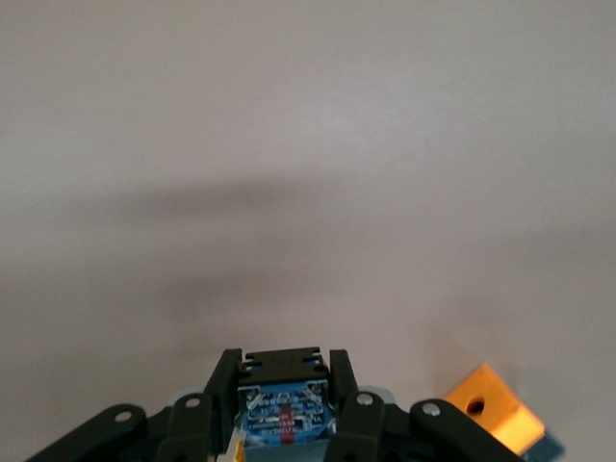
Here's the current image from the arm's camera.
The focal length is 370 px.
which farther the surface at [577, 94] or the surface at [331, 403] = The surface at [577, 94].
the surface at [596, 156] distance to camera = 35.4 cm.
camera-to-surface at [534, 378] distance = 40.0 cm.
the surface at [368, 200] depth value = 35.9 cm.
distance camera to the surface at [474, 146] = 35.0 cm.
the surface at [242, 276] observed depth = 37.3 cm.
